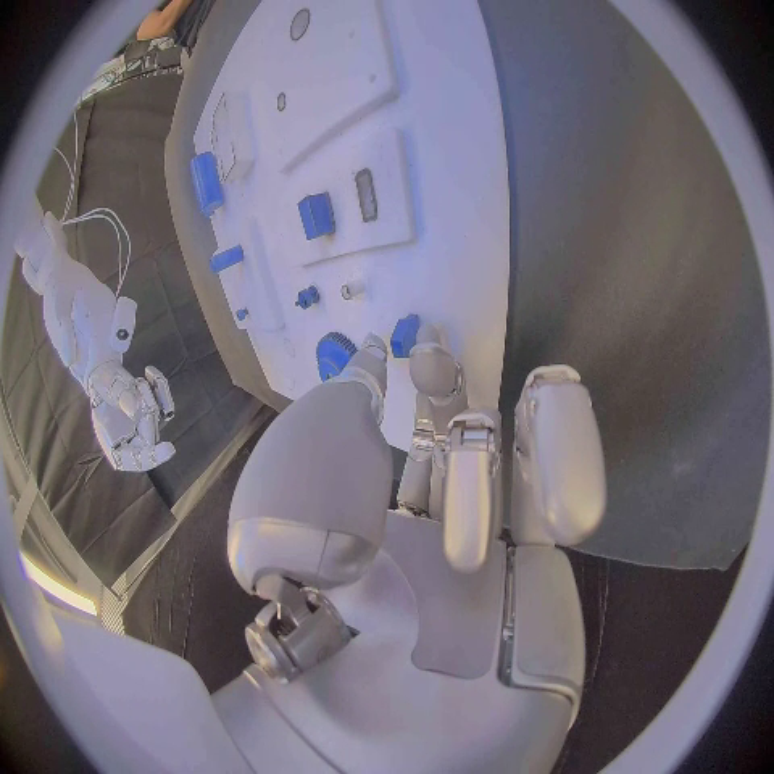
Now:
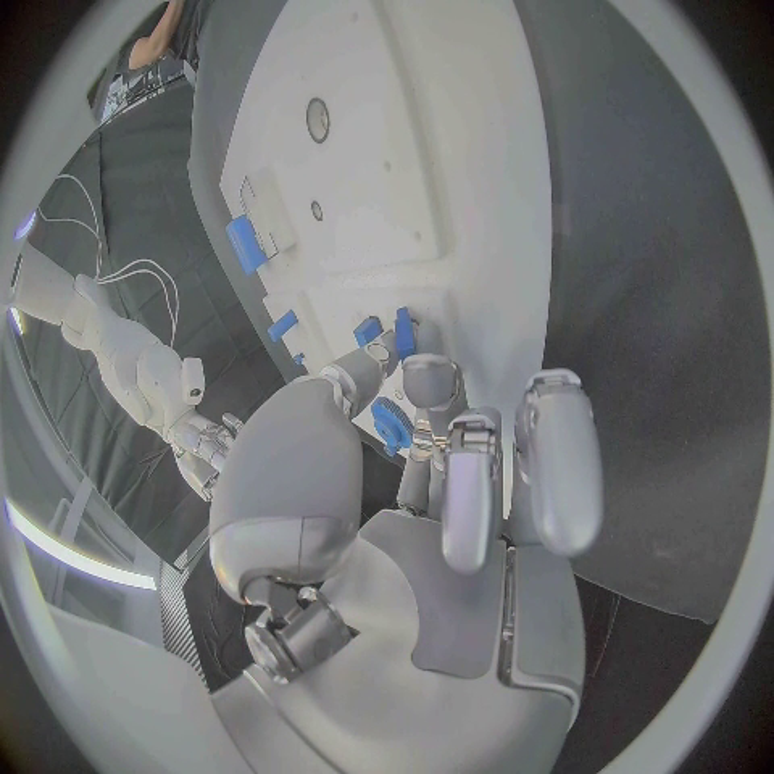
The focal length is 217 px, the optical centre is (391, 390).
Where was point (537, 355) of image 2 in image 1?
[506, 174]
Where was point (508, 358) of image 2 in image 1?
[474, 189]
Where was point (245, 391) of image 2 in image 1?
[193, 398]
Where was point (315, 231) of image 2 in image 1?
[275, 126]
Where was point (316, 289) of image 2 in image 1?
[267, 207]
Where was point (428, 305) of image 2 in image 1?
[381, 148]
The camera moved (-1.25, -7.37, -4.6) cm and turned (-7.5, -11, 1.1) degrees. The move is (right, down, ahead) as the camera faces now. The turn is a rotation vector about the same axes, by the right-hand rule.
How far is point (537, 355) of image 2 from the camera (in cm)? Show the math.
In image 1: (506, 174)
Lens distortion: too large to triangulate
Estimated depth ≈ 9.7 cm
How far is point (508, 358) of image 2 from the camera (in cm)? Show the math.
In image 1: (474, 189)
Lens distortion: too large to triangulate
Estimated depth ≈ 11.0 cm
